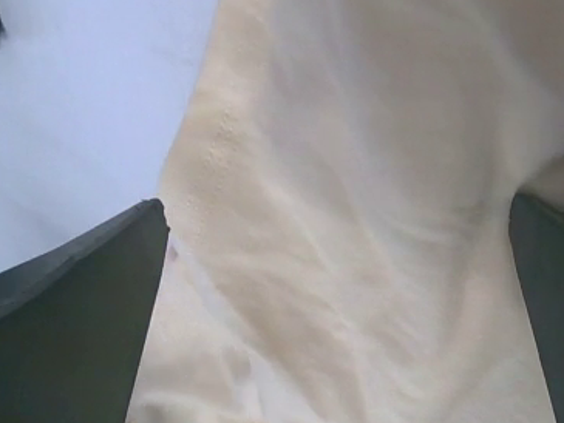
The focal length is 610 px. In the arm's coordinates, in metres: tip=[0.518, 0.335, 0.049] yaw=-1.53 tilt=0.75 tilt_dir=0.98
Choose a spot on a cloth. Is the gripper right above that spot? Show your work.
Cloth: pixel (404, 224)
Where the gripper would land: (375, 175)
Gap right in the image ≈ 0.011 m
Gap up in the image ≈ -0.011 m
Image right, in the arm's axes = (cos(yaw), sin(yaw)) = (cos(-1.53), sin(-1.53)) = (0.041, -0.999)
Image up, in the arm's axes = (-sin(yaw), cos(yaw)) = (0.999, 0.041)
Move = gap right × image right + gap up × image up = 0.011 × (0.041, -0.999) + (-0.011) × (0.999, 0.041) = (-0.011, -0.011) m
New position = tip + move = (0.518, 0.335) + (-0.011, -0.011) = (0.507, 0.324) m
Distance to move = √((-0.011)² + (-0.011)²) = 0.016 m
Lined up (within 0.02 m)? 0.016 < 0.02, so yes
